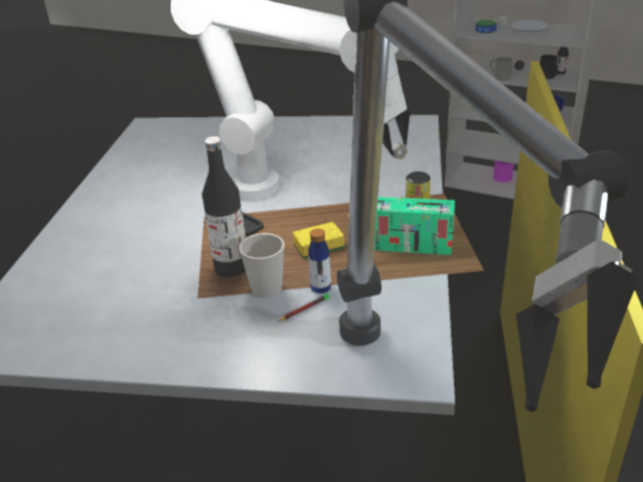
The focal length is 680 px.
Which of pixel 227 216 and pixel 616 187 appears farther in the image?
pixel 227 216

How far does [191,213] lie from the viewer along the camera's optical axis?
1670 mm

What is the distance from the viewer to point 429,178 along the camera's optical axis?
1.482 metres

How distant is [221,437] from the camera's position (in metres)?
2.056

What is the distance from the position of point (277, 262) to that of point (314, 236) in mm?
90

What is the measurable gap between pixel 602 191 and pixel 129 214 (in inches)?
47.39

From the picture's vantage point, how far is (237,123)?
62.98 inches

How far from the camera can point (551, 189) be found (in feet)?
2.700

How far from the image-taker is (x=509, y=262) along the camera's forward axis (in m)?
2.286

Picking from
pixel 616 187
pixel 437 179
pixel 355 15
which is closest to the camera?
pixel 616 187

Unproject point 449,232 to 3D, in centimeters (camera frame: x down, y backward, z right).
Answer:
(-1.7, -143.9, 26.5)

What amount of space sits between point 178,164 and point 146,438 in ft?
2.773

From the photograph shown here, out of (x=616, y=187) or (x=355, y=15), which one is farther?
(x=355, y=15)

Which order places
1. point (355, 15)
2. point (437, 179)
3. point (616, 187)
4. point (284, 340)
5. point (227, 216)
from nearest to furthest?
point (616, 187)
point (355, 15)
point (284, 340)
point (227, 216)
point (437, 179)

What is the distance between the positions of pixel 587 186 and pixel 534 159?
72 millimetres

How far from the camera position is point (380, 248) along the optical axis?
4.897 feet

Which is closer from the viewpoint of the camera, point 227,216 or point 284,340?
point 284,340

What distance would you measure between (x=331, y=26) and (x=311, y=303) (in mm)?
555

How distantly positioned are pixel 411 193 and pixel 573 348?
0.452 m

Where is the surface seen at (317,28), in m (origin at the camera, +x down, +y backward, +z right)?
(-0.430, -1.383, -0.009)

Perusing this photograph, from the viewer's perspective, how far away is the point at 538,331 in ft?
2.346

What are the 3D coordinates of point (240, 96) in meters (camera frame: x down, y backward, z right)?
(-0.339, -1.591, -0.189)

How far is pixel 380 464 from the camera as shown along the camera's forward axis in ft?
6.412
